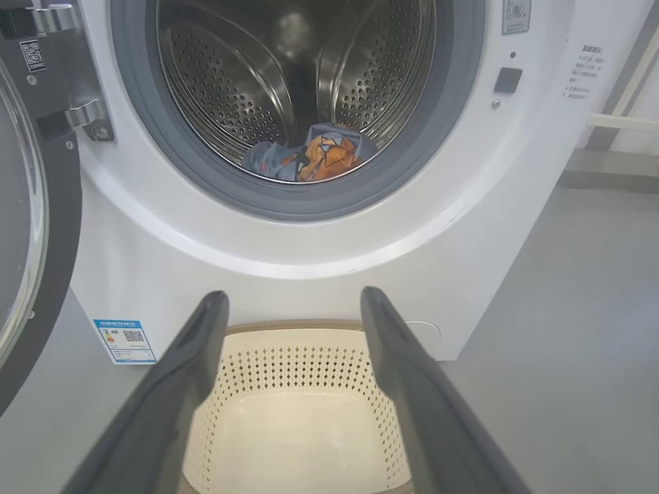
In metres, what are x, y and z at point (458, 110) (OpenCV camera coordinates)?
(0.125, -0.133, 0.331)

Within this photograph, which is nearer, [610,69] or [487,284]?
[610,69]

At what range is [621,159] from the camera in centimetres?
132.9

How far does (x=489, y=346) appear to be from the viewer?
2.118ft

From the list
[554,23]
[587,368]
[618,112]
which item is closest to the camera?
[554,23]

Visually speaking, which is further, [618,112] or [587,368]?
[618,112]

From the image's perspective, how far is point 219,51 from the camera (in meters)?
0.523

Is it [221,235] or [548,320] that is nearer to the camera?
[221,235]

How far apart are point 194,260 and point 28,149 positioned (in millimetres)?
200

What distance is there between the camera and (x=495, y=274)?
0.446m

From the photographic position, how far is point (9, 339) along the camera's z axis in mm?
198

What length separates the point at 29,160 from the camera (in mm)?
223

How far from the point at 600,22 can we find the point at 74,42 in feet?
1.436

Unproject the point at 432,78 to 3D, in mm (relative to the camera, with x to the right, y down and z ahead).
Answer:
(98, -160, 322)

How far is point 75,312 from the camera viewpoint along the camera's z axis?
62.4cm

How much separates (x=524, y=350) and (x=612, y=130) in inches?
48.23

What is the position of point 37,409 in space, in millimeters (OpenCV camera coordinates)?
(-445, 250, 471)

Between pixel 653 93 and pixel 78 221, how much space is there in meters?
1.708

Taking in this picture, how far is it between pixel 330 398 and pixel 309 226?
29.3 cm

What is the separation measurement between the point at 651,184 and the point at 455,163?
1335mm

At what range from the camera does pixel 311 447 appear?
0.476 m

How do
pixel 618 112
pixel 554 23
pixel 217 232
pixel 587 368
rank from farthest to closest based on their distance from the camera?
pixel 618 112
pixel 587 368
pixel 217 232
pixel 554 23

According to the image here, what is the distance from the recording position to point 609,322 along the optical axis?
717 mm
